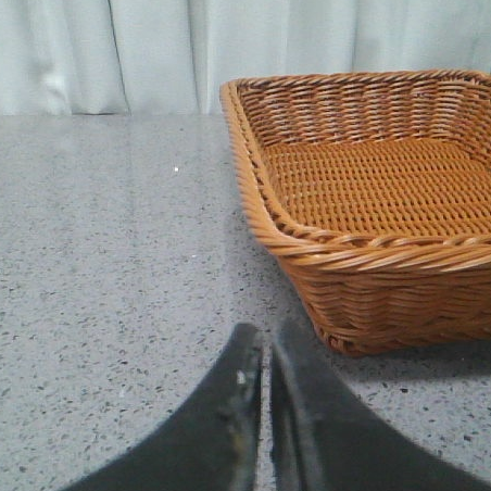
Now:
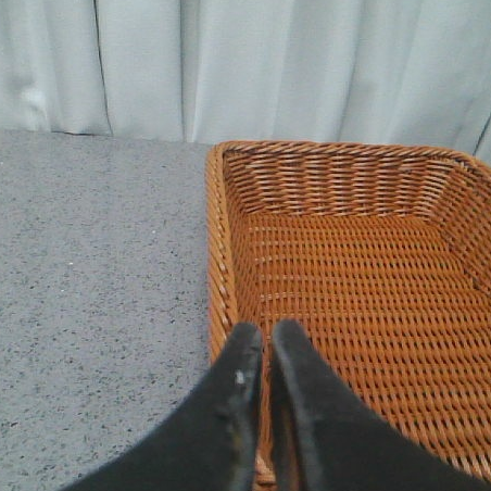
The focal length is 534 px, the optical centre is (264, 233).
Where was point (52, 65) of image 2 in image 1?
[70, 46]
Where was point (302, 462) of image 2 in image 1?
on the gripper
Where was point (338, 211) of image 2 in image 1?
[355, 139]
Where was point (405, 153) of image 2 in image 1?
[415, 76]
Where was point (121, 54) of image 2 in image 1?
[133, 28]
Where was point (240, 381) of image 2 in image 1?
on the gripper
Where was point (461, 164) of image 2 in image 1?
[471, 81]
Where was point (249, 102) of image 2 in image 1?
[258, 66]
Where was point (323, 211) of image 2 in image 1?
[340, 140]
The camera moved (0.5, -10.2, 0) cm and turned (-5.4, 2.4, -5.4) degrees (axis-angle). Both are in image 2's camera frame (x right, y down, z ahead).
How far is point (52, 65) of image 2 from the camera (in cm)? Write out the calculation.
Same point in image 1: (70, 46)
Lens distortion: small
Without the rotation = (70, 46) rotated by (5.4, -2.4, 5.4) degrees = (58, -36)
Disparity in y = -36 - 65 = -101 px
Pixels from centre = -36 - 233 = -269 px
Depth = (focal length * move down - pixels from centre * move ahead) / disparity = (534 * (-10.2) - (-269) * 0) / (-101) = (-5446.8 - 0) / (-101) = -5446.8 / (-101) = 53.9 cm
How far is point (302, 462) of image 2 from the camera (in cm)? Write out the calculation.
Same point in image 1: it moves with the camera, so can't triangulate
Depth by eye ≈ 6.1 cm
